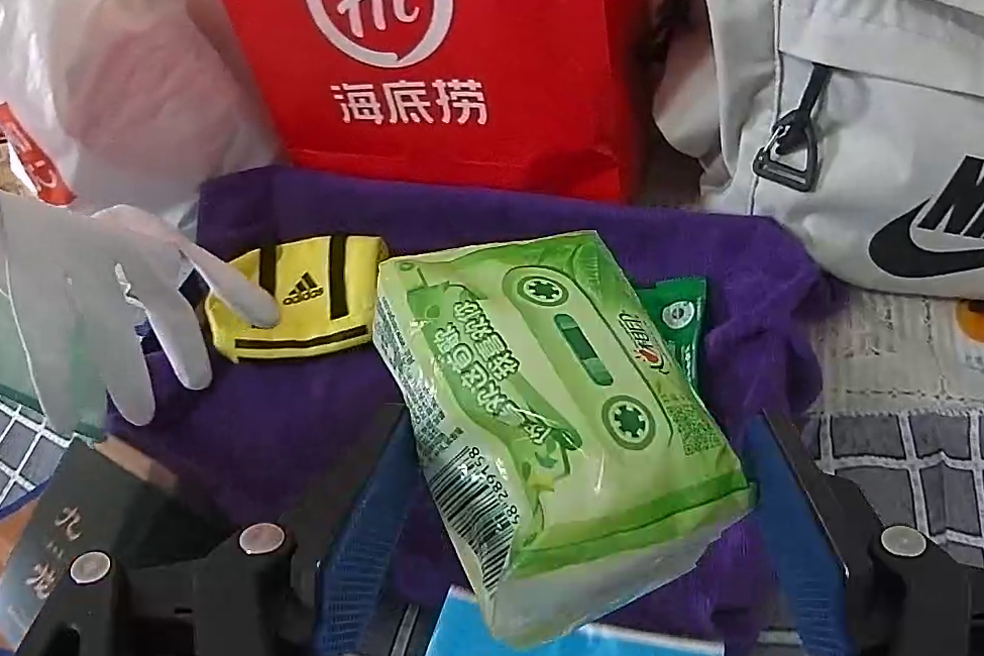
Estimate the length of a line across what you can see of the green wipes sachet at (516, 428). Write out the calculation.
Physical span ≈ 5.1 cm
Opposite edges: (422, 469), (677, 360)
Apparent span = sqrt((677 - 422)^2 + (469 - 360)^2) = 277 px
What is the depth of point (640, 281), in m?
0.325
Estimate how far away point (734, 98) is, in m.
0.297
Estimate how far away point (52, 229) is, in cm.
13.8
